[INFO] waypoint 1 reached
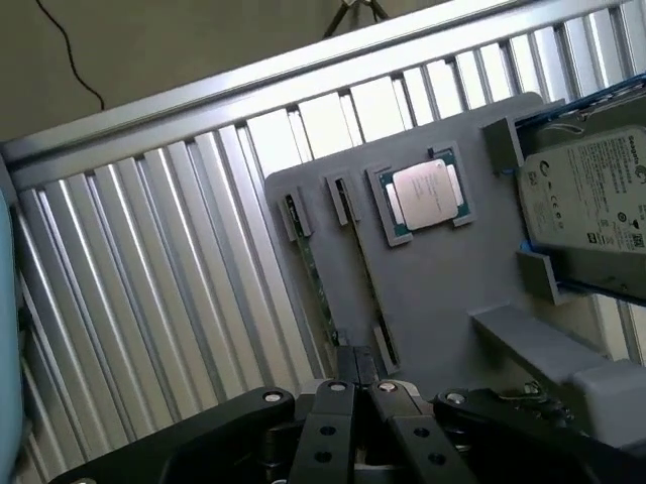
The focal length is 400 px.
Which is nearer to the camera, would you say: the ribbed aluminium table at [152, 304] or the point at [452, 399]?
point at [452, 399]

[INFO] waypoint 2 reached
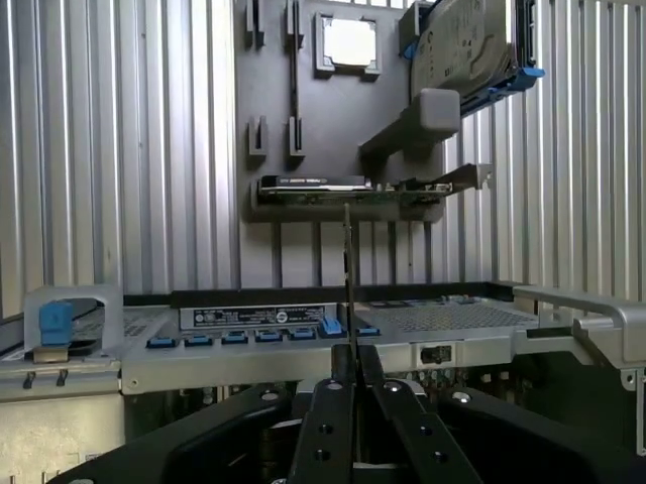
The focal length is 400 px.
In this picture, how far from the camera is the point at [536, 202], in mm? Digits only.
454

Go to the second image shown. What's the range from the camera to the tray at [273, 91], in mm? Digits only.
375

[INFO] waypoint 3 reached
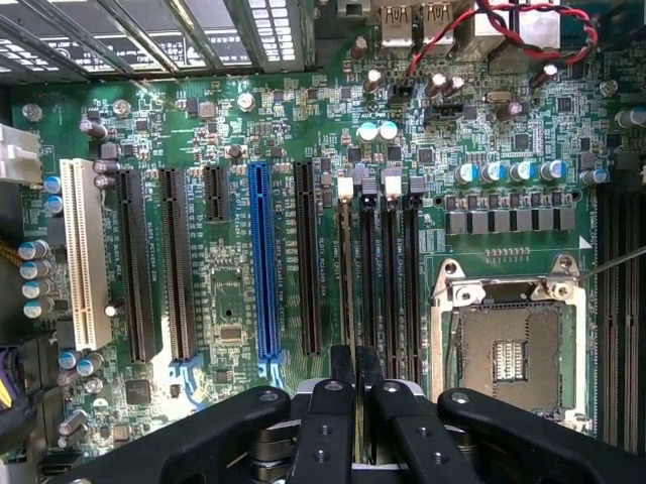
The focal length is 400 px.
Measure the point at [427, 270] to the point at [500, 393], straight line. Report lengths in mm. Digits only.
71

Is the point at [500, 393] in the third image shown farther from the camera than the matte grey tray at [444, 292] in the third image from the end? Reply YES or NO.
NO

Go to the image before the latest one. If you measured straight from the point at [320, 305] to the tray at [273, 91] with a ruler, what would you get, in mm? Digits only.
208

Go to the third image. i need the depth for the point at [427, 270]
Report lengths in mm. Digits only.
192

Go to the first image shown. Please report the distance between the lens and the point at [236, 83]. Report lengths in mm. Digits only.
287

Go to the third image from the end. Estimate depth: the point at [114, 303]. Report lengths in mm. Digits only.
307

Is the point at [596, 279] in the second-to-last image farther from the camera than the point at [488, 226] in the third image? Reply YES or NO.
YES

